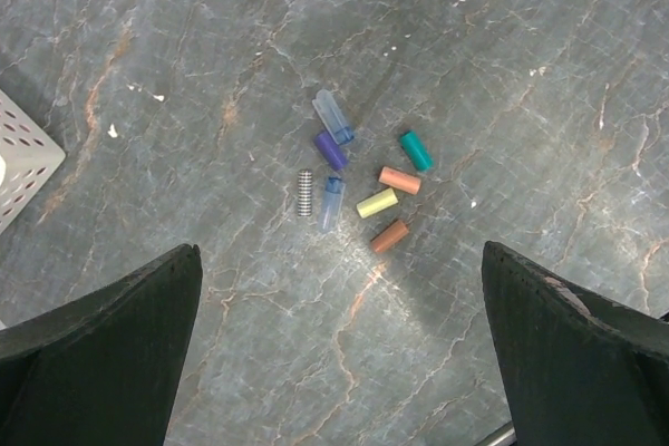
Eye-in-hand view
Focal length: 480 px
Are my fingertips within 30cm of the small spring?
Yes
